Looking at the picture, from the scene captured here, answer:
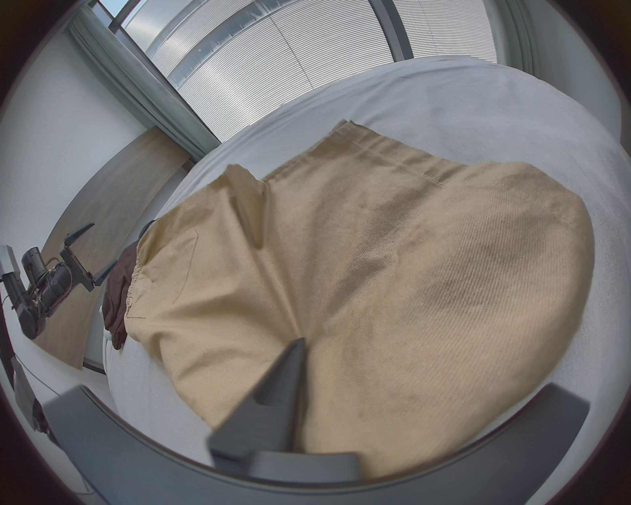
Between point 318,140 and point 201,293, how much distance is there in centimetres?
23.9

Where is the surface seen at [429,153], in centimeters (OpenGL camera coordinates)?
(9.4, 8.2, -11.1)

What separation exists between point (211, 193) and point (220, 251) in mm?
92

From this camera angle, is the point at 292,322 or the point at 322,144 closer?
the point at 292,322

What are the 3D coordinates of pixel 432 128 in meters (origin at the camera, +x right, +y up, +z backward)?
(0.117, 0.124, -0.125)

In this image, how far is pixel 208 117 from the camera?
89.5 centimetres

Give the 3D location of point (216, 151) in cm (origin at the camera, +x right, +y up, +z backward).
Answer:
(-60.3, 61.8, -85.7)

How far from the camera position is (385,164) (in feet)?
0.415

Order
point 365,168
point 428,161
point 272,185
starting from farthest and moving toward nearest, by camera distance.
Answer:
point 272,185 → point 365,168 → point 428,161

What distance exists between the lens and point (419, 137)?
126 mm

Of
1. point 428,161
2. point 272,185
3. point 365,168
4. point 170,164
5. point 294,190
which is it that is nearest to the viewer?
point 428,161

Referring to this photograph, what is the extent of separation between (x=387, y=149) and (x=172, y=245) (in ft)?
0.955

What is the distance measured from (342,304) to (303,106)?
61.8 cm

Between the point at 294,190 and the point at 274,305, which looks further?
the point at 294,190

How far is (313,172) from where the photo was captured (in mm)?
163

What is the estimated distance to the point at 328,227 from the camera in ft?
0.404

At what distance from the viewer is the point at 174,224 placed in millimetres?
206

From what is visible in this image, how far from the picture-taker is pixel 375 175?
0.409ft

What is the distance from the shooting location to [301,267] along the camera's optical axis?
0.116 metres

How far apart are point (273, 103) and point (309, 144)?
1106mm

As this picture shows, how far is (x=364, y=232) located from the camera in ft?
0.336

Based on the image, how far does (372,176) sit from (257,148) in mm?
342
